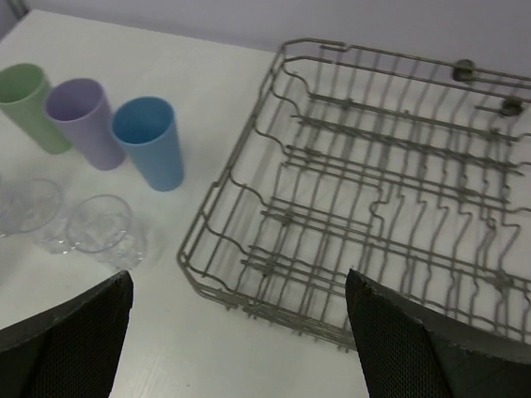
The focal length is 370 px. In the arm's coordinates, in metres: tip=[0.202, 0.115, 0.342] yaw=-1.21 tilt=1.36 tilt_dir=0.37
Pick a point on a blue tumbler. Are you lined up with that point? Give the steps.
Blue tumbler: pixel (143, 127)
Spot straight below the gripper: (260, 375)
Offset right in the image ≈ -0.156 m
Offset up in the image ≈ 0.329 m
Image right, in the arm's axes = (cos(yaw), sin(yaw)) = (cos(-1.21), sin(-1.21)) = (0.353, -0.936)
Image up, in the arm's axes = (-sin(yaw), cos(yaw)) = (0.936, 0.353)
Move = offset right * image right + offset up * image up = -0.156 * (0.353, -0.936) + 0.329 * (0.936, 0.353) = (0.253, 0.262) m
Goal = tip + move = (0.202, 0.115) + (0.253, 0.262) = (0.455, 0.377) m
Length of the move = sqrt(0.253^2 + 0.262^2) = 0.364 m
Lined up (within 0.02 m)? 0.364 >= 0.02, so no
